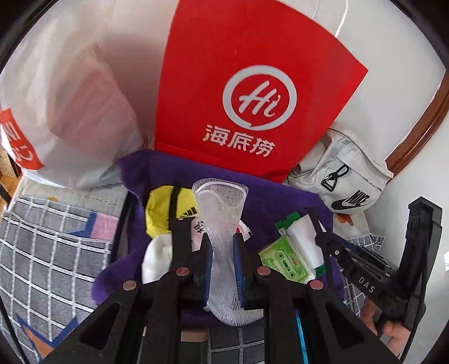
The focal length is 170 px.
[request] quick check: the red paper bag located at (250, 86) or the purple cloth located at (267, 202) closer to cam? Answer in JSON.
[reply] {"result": "red paper bag"}
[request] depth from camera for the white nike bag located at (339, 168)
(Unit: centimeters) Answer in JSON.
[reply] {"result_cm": 27.2}
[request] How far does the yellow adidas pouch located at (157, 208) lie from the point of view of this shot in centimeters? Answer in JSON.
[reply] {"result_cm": 19.0}
